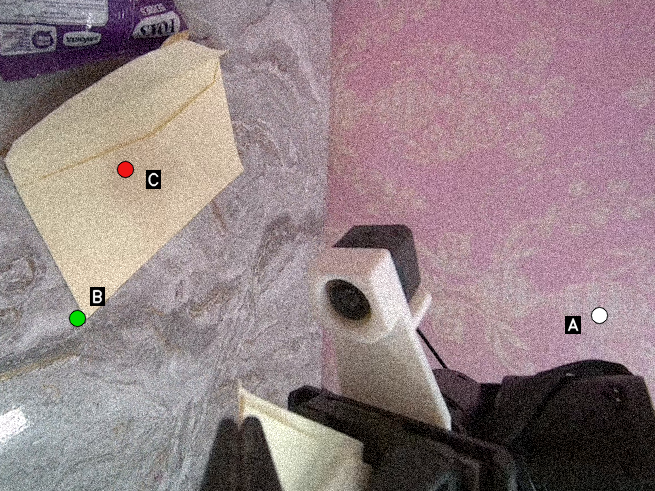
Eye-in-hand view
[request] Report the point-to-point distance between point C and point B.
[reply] Roughly 4 in in a straight line.
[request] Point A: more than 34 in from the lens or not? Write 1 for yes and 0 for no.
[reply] 0
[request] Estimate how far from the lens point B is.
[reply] It's 9 in away.
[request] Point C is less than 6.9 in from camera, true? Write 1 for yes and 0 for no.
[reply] 0
